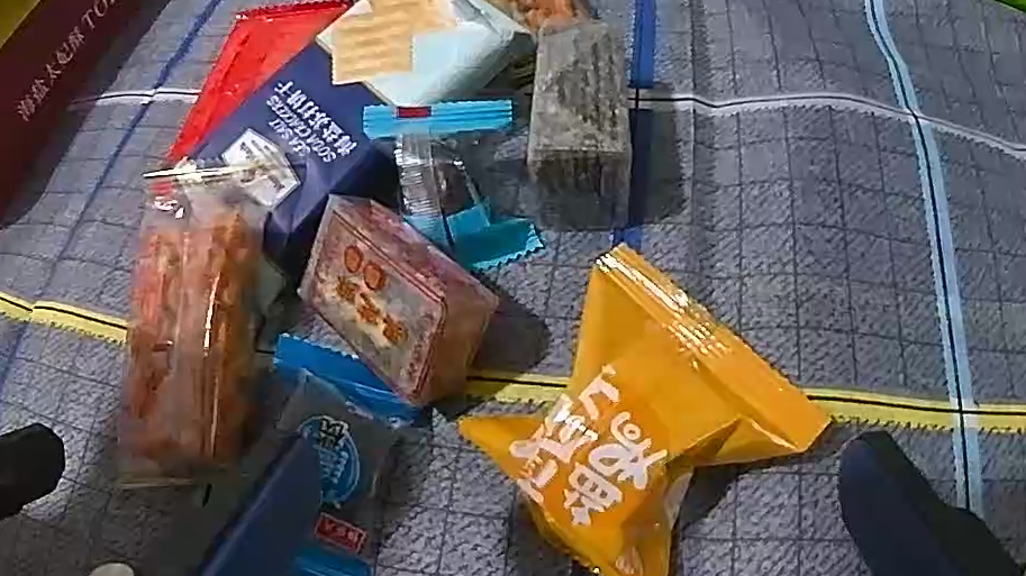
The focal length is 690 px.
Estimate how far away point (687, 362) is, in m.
0.152
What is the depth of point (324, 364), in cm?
16.9
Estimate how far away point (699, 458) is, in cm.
14.3
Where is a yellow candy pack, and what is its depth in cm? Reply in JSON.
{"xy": [668, 395], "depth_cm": 14.2}
